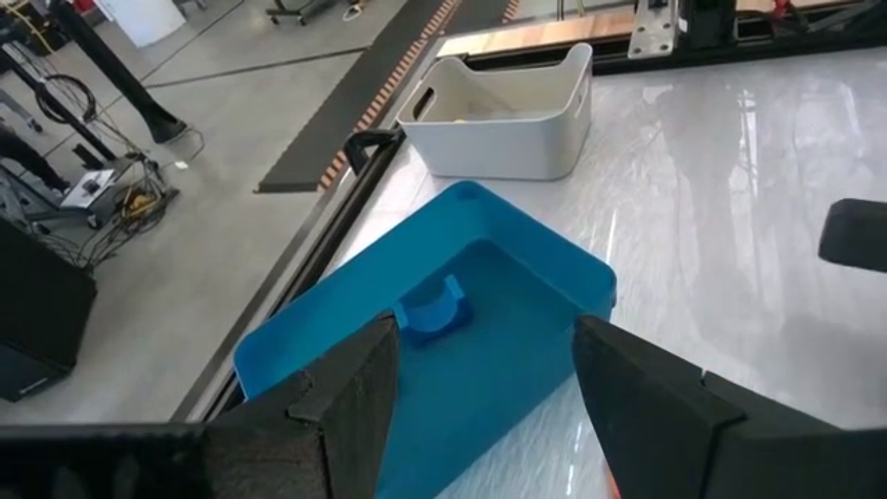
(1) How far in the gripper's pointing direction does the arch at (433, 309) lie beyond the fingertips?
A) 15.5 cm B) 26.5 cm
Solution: B) 26.5 cm
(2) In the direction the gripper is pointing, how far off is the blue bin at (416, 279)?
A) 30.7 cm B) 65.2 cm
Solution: A) 30.7 cm
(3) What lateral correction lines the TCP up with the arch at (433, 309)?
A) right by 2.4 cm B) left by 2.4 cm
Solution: B) left by 2.4 cm
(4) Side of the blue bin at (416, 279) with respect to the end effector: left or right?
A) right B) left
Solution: B) left
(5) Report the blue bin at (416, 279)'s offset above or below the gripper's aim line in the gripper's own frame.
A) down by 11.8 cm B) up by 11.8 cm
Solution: A) down by 11.8 cm
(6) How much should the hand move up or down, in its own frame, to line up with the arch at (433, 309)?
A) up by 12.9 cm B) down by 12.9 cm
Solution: B) down by 12.9 cm
